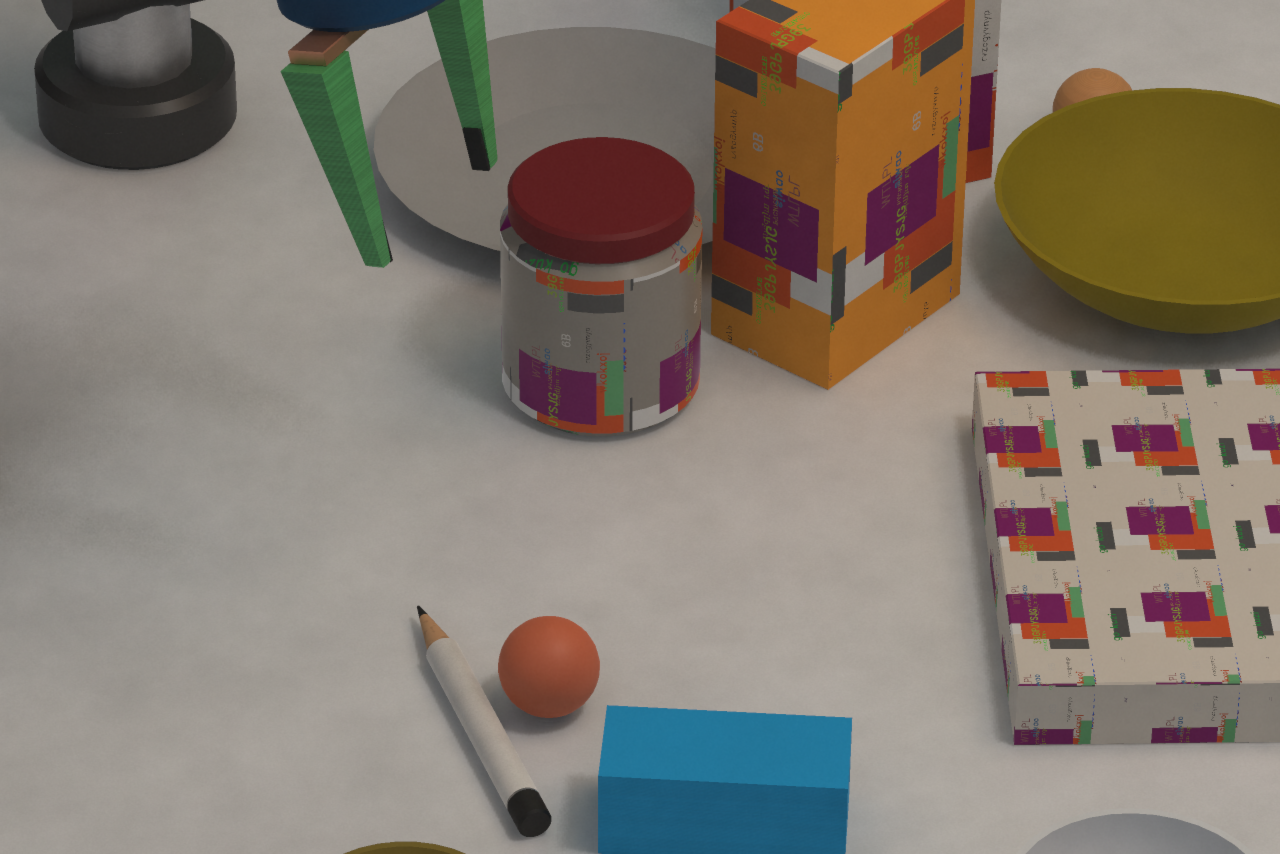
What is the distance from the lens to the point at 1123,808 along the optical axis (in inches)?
73.74

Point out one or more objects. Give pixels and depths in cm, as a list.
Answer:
- jar (601, 286): 207.8 cm
- bowl (1153, 206): 226.8 cm

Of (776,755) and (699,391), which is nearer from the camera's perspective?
(776,755)

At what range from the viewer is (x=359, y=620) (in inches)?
79.83

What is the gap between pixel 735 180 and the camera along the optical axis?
2.136 metres

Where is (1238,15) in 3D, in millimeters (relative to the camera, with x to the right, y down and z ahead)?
(292, -201, 2416)

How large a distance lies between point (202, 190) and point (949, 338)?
1.178ft

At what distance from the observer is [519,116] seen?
2.331 m

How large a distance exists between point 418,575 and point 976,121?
389mm

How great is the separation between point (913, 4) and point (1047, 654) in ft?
1.019

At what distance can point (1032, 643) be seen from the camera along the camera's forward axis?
6.454ft

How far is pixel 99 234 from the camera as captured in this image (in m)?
2.256

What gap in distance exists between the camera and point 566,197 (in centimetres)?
209.2

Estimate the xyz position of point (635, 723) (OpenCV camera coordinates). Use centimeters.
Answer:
(-0.2, 11.5, 191.4)

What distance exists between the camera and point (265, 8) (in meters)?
2.417

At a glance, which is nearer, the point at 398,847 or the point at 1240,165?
the point at 398,847

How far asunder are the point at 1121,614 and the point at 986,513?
109mm

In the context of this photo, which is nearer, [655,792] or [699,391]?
[655,792]
